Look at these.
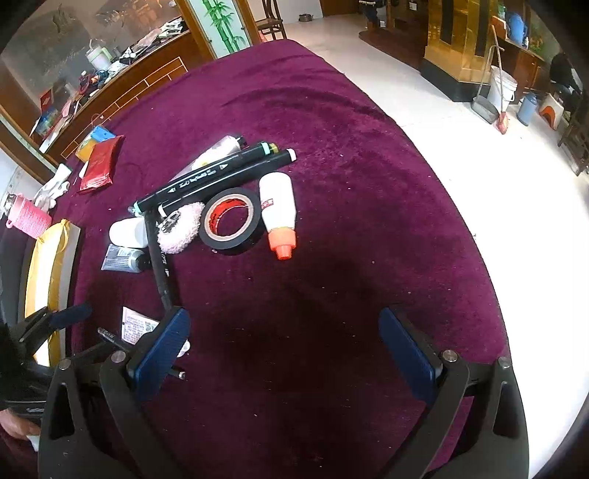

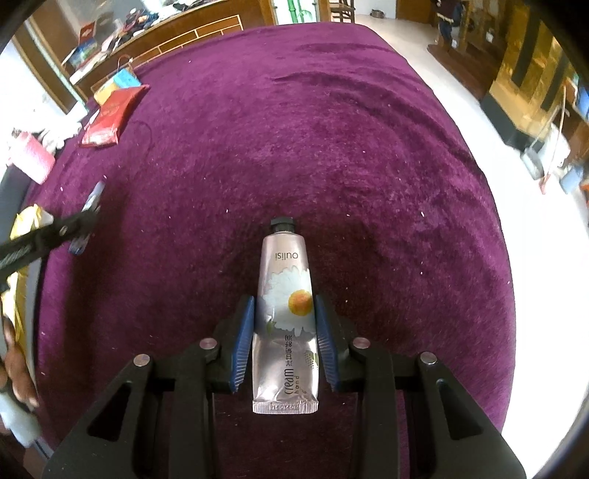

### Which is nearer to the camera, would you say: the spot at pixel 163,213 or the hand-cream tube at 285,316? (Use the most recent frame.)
Of the spot at pixel 163,213 and the hand-cream tube at 285,316, the one in front from the camera's view is the hand-cream tube at 285,316.

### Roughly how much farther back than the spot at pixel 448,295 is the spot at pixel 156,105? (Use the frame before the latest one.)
Along the optical axis, the spot at pixel 156,105 is offset behind the spot at pixel 448,295 by 27.4 centimeters.

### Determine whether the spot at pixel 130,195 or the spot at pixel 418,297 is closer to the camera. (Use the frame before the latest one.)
Between the spot at pixel 418,297 and the spot at pixel 130,195, the nearer to the camera turns out to be the spot at pixel 418,297.

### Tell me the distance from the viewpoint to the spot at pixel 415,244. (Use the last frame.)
Seen from the camera, the spot at pixel 415,244 lies at a depth of 13.5 centimeters.

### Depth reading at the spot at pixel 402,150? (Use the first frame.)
Seen from the camera, the spot at pixel 402,150 lies at a depth of 19.1 centimeters.

